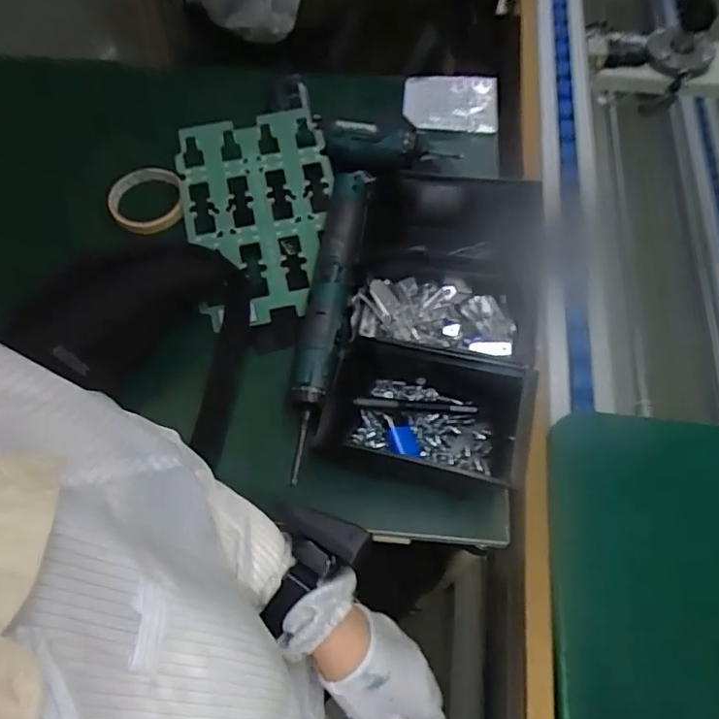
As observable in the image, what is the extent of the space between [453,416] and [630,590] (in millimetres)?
198

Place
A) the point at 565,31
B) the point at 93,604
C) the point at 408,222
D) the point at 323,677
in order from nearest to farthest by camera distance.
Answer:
the point at 93,604 → the point at 323,677 → the point at 408,222 → the point at 565,31

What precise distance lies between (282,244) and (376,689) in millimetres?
442

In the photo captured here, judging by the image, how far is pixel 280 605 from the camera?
0.407 metres

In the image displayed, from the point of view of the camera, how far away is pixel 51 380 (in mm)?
285

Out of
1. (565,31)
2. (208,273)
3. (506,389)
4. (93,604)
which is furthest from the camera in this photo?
(565,31)

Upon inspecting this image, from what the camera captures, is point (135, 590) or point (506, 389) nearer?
point (135, 590)

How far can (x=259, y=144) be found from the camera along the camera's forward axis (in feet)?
2.124

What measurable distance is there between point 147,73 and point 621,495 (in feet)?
2.721

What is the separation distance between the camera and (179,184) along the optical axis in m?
0.647

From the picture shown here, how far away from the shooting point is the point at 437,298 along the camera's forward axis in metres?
0.559

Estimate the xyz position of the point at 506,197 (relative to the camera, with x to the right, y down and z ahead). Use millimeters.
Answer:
(154, -171, 610)

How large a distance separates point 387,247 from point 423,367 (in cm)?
12.8

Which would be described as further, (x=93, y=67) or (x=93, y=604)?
(x=93, y=67)

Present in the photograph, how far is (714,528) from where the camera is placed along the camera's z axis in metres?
0.430

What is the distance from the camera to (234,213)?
62.7 centimetres

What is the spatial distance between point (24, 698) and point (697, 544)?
1.475 feet

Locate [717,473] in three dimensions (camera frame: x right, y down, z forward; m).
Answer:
(0.270, 0.087, 0.430)

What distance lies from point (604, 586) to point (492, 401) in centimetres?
17.8

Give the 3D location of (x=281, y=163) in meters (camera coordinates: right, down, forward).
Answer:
(-0.089, -0.222, 0.651)

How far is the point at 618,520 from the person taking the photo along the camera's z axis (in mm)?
453

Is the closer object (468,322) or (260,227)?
(468,322)

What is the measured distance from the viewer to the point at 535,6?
810 millimetres
